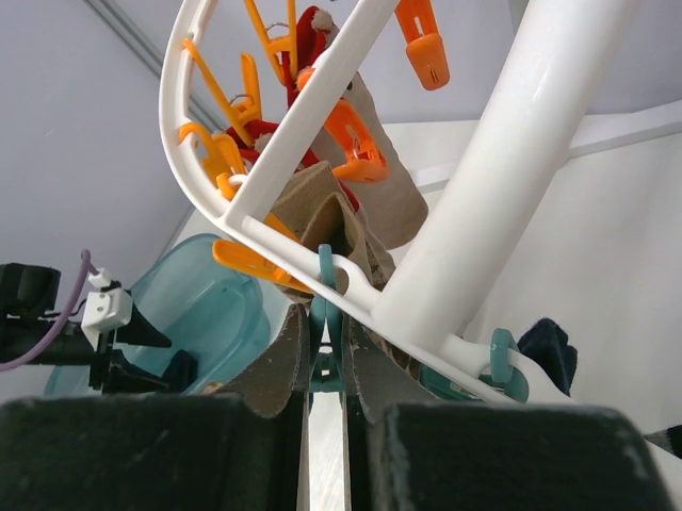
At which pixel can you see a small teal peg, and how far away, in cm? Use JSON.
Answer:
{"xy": [326, 259], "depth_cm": 13.1}

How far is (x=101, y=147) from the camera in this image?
2.535ft

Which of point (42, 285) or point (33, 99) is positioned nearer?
point (42, 285)

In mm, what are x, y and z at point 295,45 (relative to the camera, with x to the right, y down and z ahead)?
(-27, -128, 248)

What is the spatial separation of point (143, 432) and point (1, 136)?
32.90 inches

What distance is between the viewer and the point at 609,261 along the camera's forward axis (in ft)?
1.438

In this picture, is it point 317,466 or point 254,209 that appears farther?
point 254,209

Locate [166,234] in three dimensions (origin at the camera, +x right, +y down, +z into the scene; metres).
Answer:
(-0.384, -0.053, 0.916)

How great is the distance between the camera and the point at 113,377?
0.513 meters

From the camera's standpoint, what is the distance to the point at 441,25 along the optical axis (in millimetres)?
524

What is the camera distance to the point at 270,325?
1.959 ft

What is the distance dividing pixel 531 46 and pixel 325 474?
0.134 metres

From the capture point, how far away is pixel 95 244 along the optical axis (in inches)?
31.32

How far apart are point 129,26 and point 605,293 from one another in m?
0.865

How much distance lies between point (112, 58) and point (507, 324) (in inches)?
31.76

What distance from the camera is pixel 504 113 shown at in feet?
0.391

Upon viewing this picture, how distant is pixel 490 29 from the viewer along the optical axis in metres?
0.501

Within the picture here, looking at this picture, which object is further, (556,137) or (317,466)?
(556,137)
